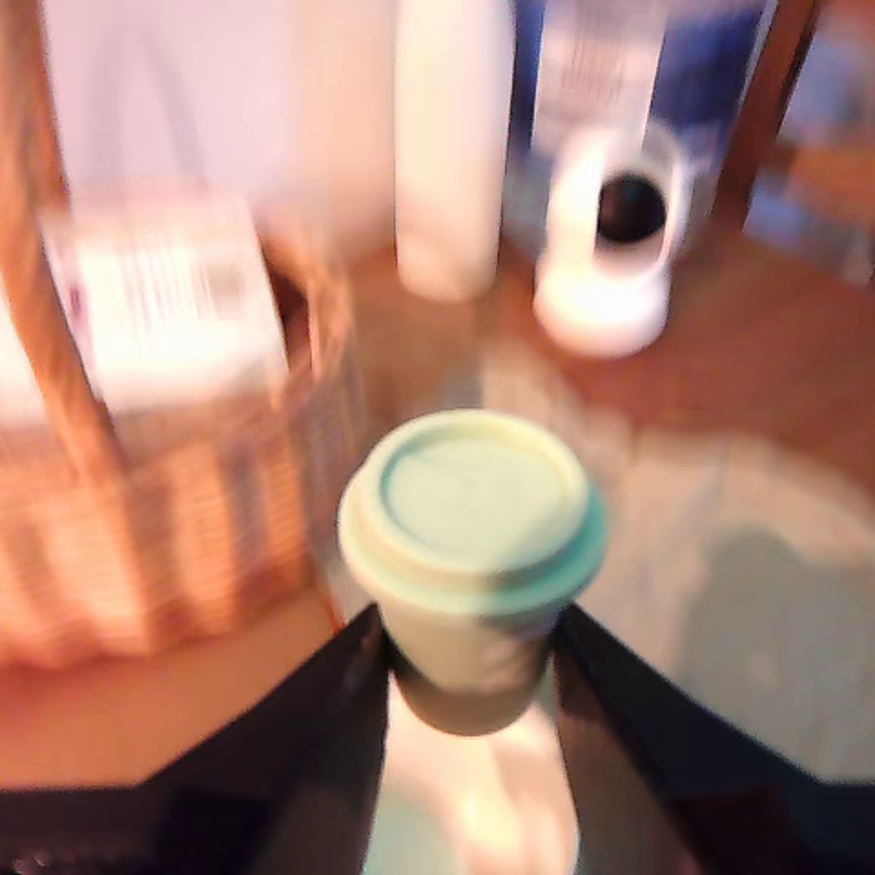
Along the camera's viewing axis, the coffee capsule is four inches out.
